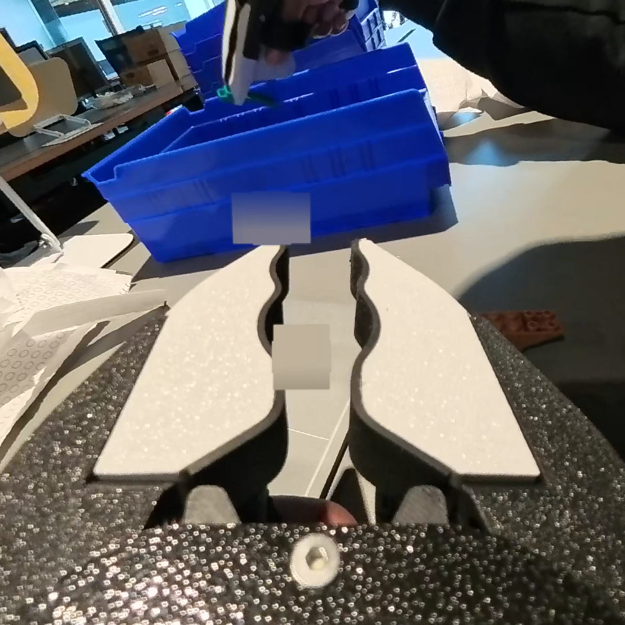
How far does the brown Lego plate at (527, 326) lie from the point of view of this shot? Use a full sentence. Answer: The brown Lego plate at (527, 326) sits 197 mm from the camera.
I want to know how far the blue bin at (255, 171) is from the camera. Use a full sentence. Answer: The depth of the blue bin at (255, 171) is 316 mm.
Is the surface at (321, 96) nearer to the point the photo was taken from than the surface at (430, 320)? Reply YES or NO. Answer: NO
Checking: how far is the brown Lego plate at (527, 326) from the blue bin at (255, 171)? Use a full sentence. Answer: The distance separating the brown Lego plate at (527, 326) and the blue bin at (255, 171) is roughly 223 mm.
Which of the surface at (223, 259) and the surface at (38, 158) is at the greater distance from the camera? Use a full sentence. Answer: Checking the surface at (223, 259) against the surface at (38, 158), the farther from the camera turns out to be the surface at (38, 158).
